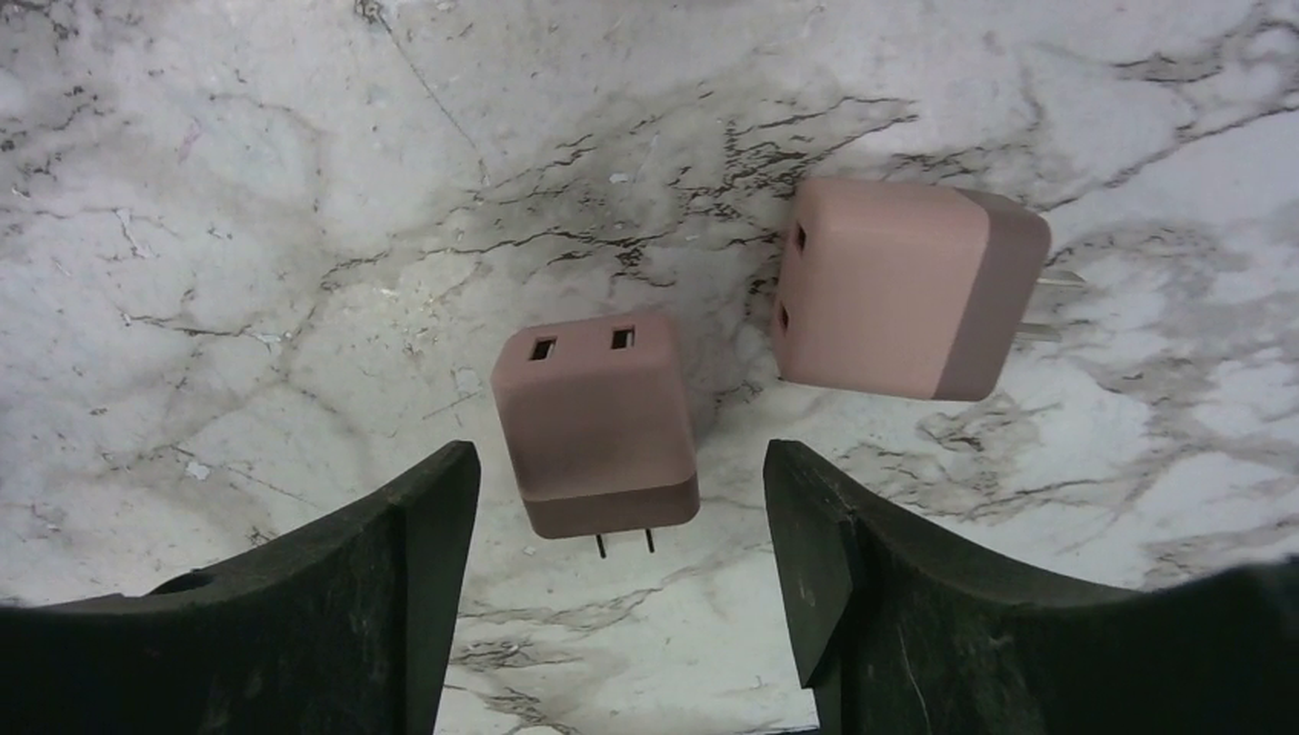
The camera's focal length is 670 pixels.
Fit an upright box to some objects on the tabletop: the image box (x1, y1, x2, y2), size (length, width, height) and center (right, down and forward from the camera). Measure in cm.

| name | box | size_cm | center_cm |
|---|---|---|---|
| pink usb wall charger | [492, 312, 700, 554] | [4.4, 3.9, 2.8] | [-1.1, 1.2, 15.6] |

